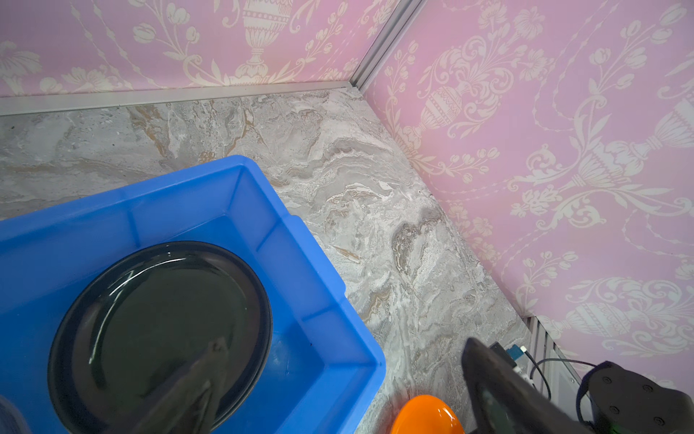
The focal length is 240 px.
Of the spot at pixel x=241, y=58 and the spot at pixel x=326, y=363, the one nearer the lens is the spot at pixel x=326, y=363.
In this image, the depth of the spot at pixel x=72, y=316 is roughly 178 mm.
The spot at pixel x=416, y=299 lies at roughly 422 mm from the camera.
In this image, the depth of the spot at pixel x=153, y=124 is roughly 311 mm.
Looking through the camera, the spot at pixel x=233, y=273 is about 249 mm away.
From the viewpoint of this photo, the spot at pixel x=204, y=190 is 233 mm away.
